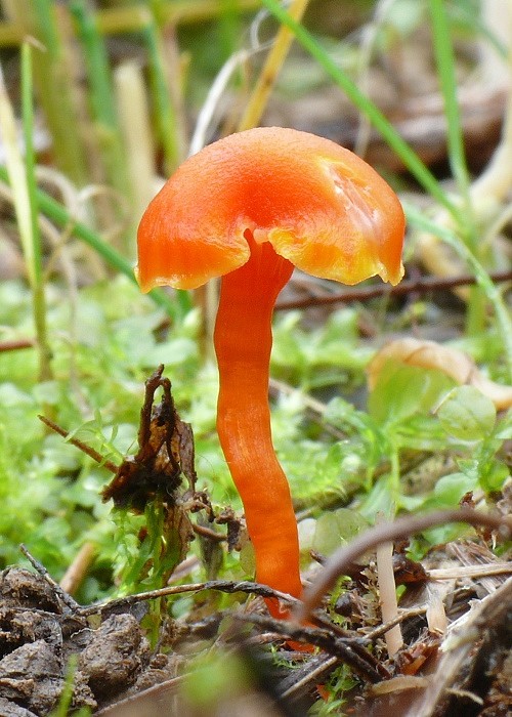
(1) Could you estimate how far the twig near (189, 588) is from the camera in meters? Return JSON.
Solution: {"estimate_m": 0.125}
(2) How long is it, the plant stem near (34, 214) in meters? Return JSON.
Solution: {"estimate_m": 0.048}
(3) width of the orange mushroom in meters? Return JSON.
Solution: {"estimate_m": 0.025}
(4) From the image, estimate how long the mushroom stem near (254, 414) really is. Measure in meters. Return JSON.
Solution: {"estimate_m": 0.040}
(5) What would a ruler say the orange mushroom is, lengthwise in meters? Return JSON.
Solution: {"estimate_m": 0.047}
(6) What's the depth to the orange mushroom in meters? Return JSON.
Solution: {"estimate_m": 0.124}
(7) Looking at the mushroom stem near (254, 414), how wide is it in meters? Return JSON.
Solution: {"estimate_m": 0.005}
